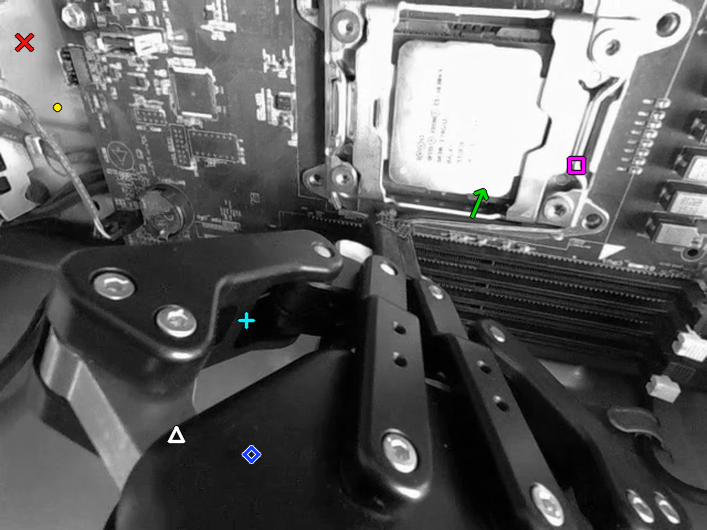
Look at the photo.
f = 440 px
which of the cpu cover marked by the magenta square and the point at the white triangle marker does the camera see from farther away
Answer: cpu cover marked by the magenta square
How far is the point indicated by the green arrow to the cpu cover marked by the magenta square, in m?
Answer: 0.027
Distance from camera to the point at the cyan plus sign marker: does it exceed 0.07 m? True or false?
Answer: true
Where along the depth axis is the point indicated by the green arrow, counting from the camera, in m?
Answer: 0.136
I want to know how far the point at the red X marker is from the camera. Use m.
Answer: 0.178
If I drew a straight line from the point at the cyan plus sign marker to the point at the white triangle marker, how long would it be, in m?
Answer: 0.044
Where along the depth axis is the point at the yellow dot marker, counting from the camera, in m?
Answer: 0.191
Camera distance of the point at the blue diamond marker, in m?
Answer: 0.061
